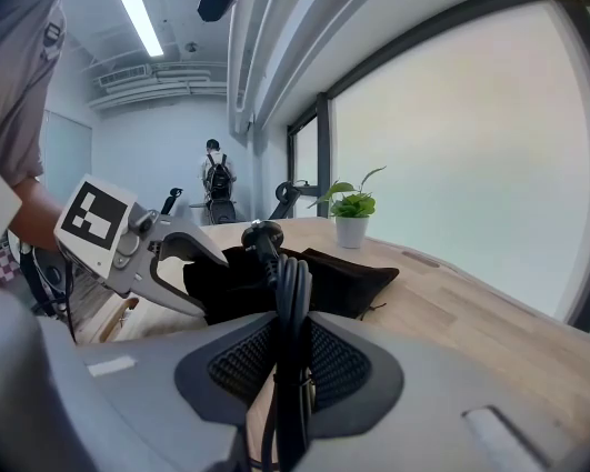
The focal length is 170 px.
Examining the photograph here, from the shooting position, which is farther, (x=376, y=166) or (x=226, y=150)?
(x=226, y=150)

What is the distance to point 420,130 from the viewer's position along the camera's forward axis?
617 mm

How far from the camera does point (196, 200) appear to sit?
274.6 cm

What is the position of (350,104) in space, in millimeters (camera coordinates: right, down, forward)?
(420, -992, 1033)

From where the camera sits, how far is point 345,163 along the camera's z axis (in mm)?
1231

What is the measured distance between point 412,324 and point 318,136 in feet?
5.113

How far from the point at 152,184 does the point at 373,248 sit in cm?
353.3

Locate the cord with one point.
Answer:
(290, 295)

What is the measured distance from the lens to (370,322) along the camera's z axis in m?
0.217

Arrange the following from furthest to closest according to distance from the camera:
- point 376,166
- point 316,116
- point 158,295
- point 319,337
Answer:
point 316,116, point 376,166, point 158,295, point 319,337

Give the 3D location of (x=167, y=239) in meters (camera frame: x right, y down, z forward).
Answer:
(-0.160, 0.005, 0.181)

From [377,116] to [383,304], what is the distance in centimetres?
110.9

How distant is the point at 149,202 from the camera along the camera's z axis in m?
2.468

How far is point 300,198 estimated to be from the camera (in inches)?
80.28

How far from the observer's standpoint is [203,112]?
239.9 cm

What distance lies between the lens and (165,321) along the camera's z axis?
8.12 inches

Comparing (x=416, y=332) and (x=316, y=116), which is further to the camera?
(x=316, y=116)

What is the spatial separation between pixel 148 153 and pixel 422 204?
385.8 centimetres
